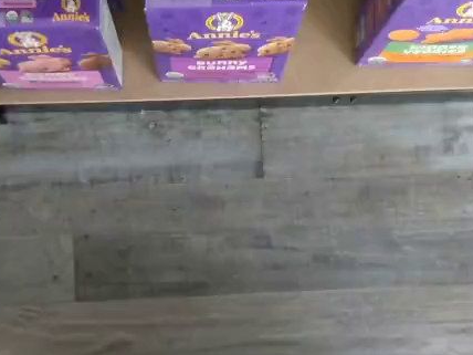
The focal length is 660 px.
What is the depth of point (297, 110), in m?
0.835
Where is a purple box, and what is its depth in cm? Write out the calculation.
Location: (220, 29)
Opposite edges: (149, 29), (297, 29)
Apparent span = 297 - 149 = 148 px
Real span ≈ 13.6 cm
Distance = focal length * real span / apparent span = 660 * 13.6 / 148 = 60.6 cm
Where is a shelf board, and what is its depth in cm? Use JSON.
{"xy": [322, 68], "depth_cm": 76.8}
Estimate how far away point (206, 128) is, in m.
0.836
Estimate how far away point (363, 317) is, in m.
0.811
